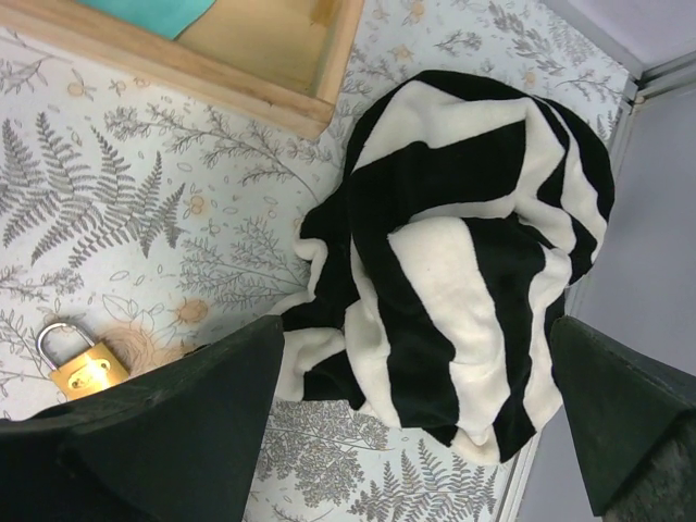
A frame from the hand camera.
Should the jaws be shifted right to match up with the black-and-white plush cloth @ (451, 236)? Yes.
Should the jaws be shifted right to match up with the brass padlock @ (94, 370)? No.
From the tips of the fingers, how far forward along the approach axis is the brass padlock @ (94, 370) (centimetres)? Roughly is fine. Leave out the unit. 7
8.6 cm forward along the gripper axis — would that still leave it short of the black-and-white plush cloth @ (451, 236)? Yes.
